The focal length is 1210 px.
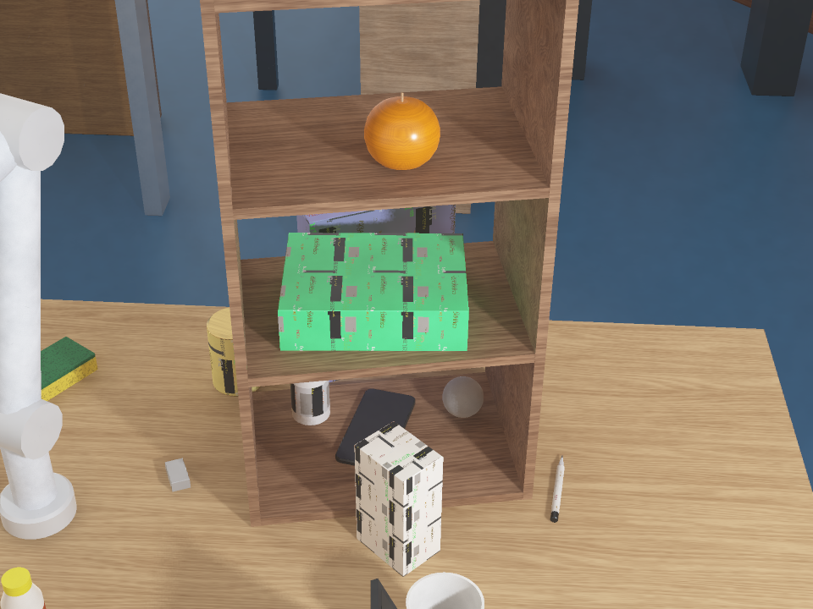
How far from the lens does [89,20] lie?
3.663 meters

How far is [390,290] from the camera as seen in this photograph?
142.5 centimetres

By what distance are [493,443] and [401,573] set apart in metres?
0.255

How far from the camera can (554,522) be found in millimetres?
1529

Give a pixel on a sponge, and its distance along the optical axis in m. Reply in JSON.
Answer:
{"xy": [64, 366], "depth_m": 1.730}

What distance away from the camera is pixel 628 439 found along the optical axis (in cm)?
165.9

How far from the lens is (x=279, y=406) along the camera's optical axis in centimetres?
169.0

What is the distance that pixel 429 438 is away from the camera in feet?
5.375

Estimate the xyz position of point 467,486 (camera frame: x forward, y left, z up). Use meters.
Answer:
(1.564, -0.079, -0.236)

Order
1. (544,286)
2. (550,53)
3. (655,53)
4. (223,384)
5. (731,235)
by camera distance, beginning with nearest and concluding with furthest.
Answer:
(550,53), (544,286), (223,384), (731,235), (655,53)

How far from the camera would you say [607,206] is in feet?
11.657

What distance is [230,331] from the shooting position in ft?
5.473

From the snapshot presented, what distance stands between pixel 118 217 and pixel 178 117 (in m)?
0.632

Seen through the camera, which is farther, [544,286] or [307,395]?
[307,395]

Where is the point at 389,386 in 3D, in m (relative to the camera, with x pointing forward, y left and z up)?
(1.726, 0.024, -0.118)

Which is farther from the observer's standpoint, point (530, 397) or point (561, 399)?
point (561, 399)

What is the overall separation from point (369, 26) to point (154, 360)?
5.395 feet

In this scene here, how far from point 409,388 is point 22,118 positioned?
2.262 feet

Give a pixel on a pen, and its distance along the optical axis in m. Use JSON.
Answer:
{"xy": [557, 491], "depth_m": 1.561}
